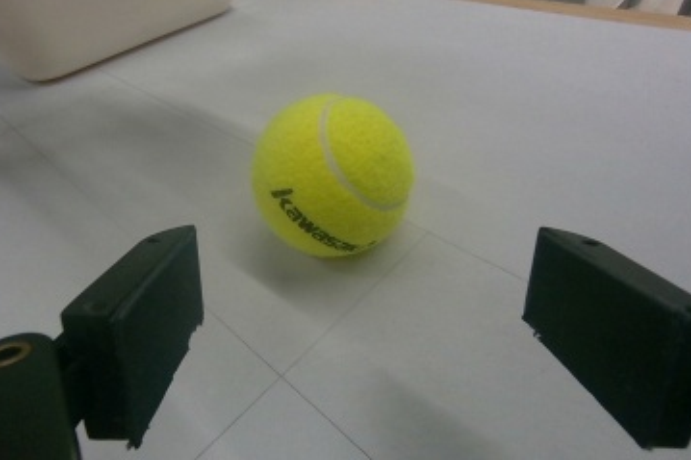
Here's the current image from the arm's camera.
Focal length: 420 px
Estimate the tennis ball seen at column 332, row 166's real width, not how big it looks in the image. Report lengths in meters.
0.061 m.

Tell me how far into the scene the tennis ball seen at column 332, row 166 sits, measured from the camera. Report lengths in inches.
5.7 in.

